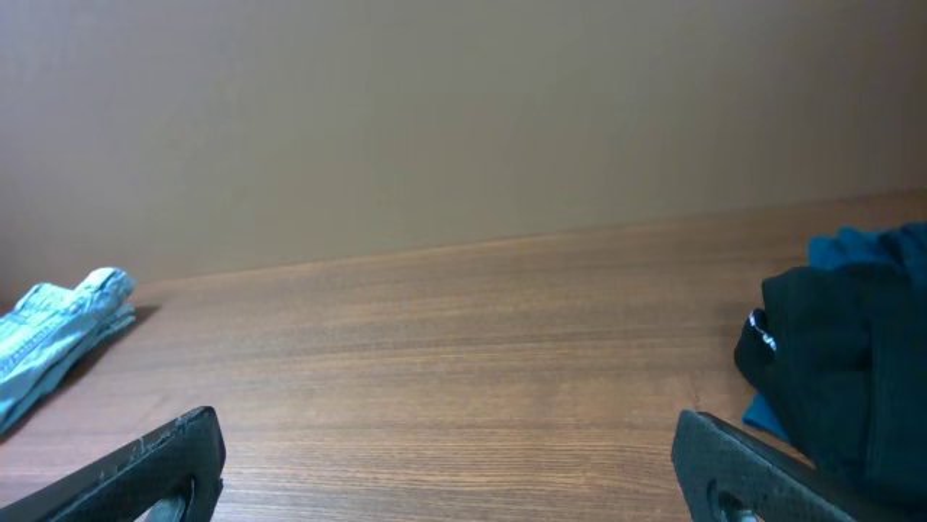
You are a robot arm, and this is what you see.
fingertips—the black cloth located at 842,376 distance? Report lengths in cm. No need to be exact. Approximately 30 centimetres.
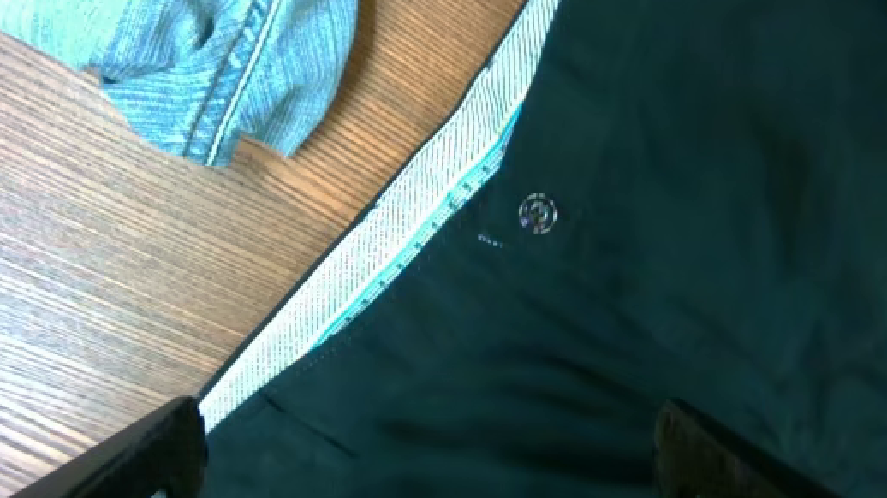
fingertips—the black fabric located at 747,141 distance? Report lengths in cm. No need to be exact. Approximately 20 centimetres.
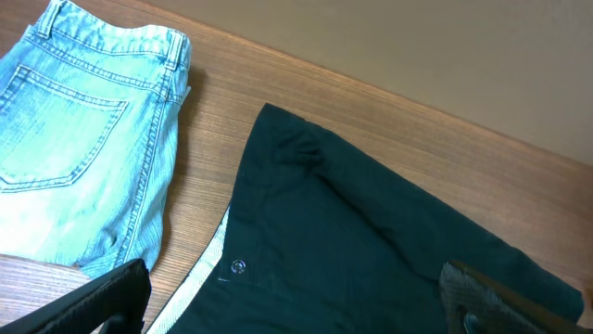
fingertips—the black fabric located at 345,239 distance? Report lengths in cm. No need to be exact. Approximately 32 centimetres.
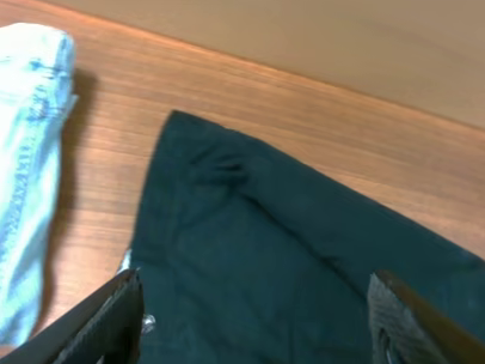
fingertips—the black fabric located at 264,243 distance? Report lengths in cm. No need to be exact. Approximately 32 centimetres.
